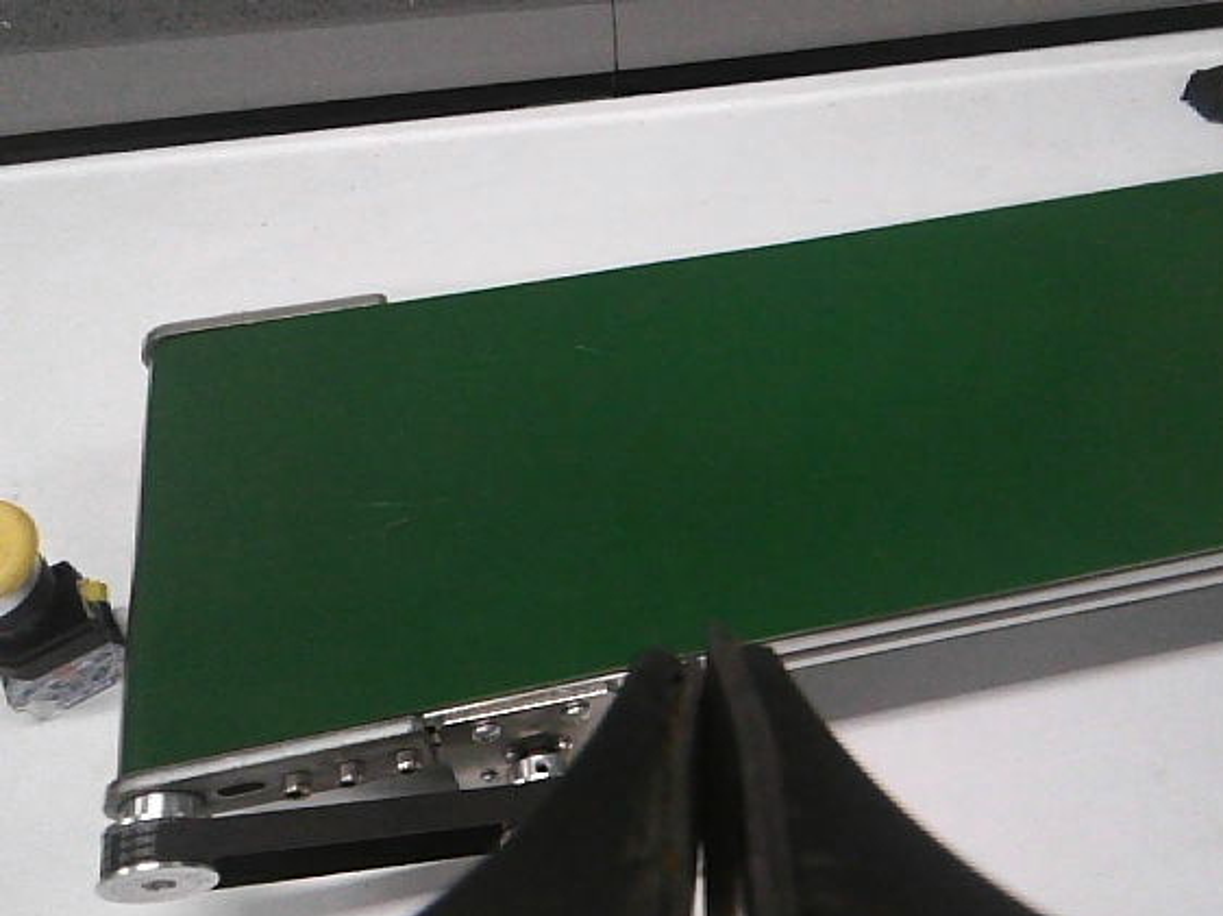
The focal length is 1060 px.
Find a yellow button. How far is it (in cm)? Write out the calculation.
Pixel: (16, 527)
Endpoints: (19, 510), (19, 588)
Span in pixels = 588 - 510 = 78 px
Real span ≈ 2.4 cm
Depth = focal length * real span / span in pixels = 1060 * 2.4 / 78 = 32.6 cm
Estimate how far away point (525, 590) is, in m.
0.306
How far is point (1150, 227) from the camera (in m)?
0.387
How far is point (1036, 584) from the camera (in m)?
0.308
